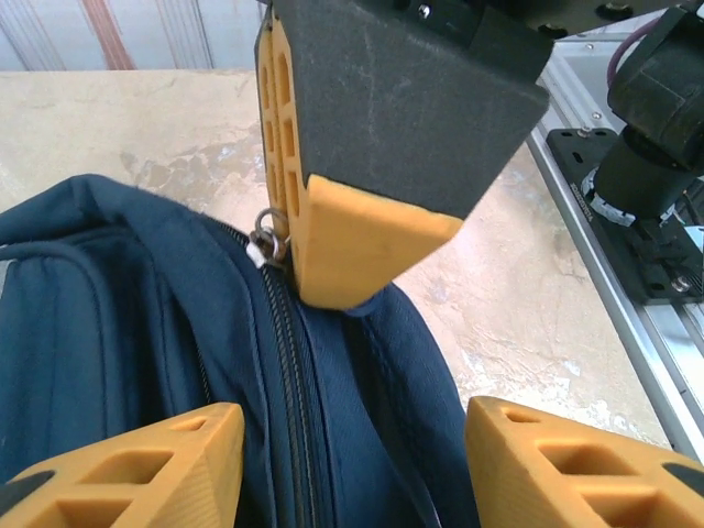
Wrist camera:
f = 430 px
Query: Say whether the surface at (218, 120) sits closer to the lens than the surface at (376, 293) does.
(A) No (B) Yes
Result: A
Query: Is the surface at (690, 150) more than 20 centimeters from where the picture was taken?
(A) Yes (B) No
Result: A
Query: What depth does the camera see the surface at (453, 74) at?
(A) 4.6 centimeters (B) 2.6 centimeters (C) 8.3 centimeters (D) 1.5 centimeters
Result: C
Query: When you look at this picture and think about how far things are from the camera, which would you say is nearer, the surface at (352, 147) or the surface at (565, 164)?
(A) the surface at (565, 164) (B) the surface at (352, 147)
Result: B
Query: How far back from the lens is the surface at (151, 441)?
(A) 10.6 centimeters (B) 22.2 centimeters (C) 7.3 centimeters (D) 15.4 centimeters
Result: C
